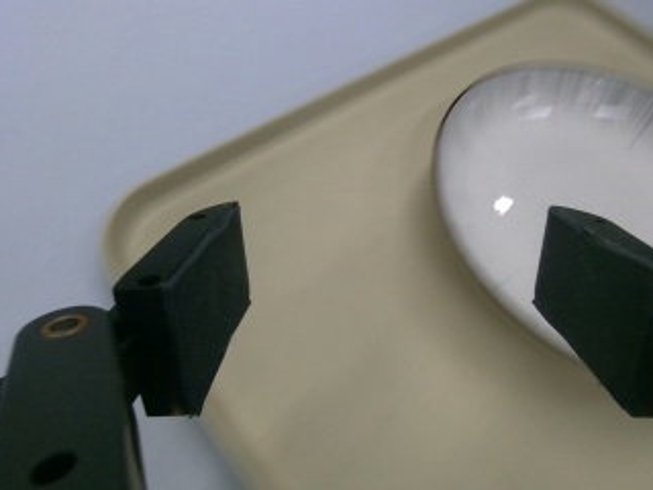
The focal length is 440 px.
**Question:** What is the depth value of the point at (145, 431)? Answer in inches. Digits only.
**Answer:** 7

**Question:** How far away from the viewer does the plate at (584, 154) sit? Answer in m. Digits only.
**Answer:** 0.25

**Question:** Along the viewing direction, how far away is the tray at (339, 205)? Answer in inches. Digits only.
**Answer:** 9

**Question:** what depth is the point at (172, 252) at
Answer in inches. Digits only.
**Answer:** 3

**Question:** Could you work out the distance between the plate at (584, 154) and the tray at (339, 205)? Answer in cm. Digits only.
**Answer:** 15

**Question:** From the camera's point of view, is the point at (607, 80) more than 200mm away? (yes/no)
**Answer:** Yes

